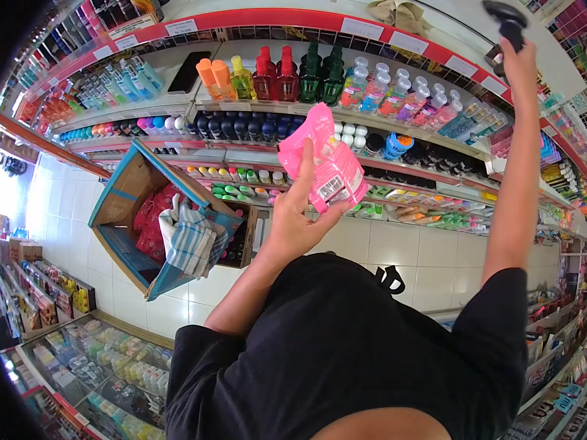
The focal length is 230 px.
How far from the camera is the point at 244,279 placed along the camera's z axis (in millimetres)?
334

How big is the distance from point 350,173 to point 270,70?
30.9 centimetres

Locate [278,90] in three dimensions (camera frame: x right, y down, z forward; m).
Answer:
(-0.041, -0.291, 0.448)

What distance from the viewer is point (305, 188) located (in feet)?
0.83

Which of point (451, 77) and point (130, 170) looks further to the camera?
point (451, 77)

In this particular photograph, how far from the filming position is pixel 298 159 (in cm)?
25.0

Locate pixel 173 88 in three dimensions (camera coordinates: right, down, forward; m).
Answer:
(-0.349, -0.368, 0.489)

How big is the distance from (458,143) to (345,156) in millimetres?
464

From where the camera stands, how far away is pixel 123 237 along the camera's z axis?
20.32 inches

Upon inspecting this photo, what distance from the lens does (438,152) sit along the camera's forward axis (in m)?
0.58

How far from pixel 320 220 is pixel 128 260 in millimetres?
482

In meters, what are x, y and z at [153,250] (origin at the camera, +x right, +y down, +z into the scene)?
(-0.414, 0.088, 0.565)

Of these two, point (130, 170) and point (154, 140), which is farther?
point (154, 140)

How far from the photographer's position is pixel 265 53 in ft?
1.18

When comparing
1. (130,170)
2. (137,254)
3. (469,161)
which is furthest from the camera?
(469,161)

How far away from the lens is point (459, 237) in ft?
4.98

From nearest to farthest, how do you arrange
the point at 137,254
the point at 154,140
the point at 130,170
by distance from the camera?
1. the point at 130,170
2. the point at 137,254
3. the point at 154,140

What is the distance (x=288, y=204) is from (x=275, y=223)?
3.6 cm

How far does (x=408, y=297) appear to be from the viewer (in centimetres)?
146.8

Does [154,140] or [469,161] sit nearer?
[469,161]

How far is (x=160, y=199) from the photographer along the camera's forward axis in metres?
0.61

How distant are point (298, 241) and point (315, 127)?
144mm

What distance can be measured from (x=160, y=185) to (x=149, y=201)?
0.235 feet
